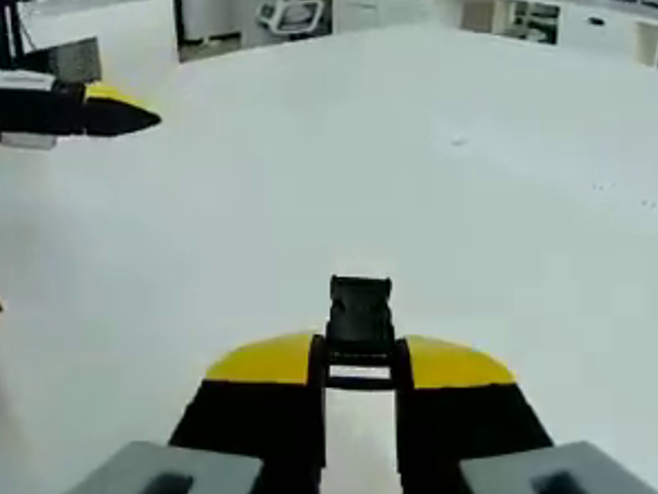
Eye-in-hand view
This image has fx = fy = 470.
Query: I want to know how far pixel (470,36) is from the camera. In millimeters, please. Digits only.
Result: 807
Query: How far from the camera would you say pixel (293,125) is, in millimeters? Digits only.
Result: 424
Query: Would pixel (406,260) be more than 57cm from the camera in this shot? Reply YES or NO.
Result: NO
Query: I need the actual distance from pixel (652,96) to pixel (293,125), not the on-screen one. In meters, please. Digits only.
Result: 0.47
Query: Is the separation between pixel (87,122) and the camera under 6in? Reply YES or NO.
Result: NO
